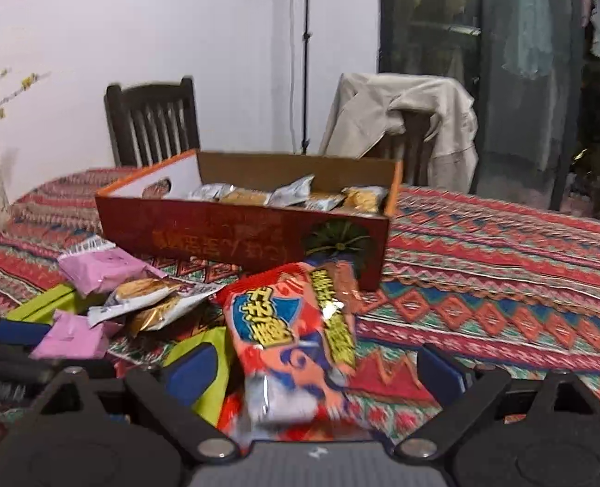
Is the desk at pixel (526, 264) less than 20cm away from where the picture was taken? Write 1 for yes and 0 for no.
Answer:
0
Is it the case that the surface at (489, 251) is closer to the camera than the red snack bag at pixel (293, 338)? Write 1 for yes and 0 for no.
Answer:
0
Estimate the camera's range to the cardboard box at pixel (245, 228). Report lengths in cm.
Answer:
29.2cm
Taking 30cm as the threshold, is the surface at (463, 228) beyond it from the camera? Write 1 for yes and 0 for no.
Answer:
1
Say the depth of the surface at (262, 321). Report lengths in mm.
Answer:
203mm
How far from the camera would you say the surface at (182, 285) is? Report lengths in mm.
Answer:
253mm
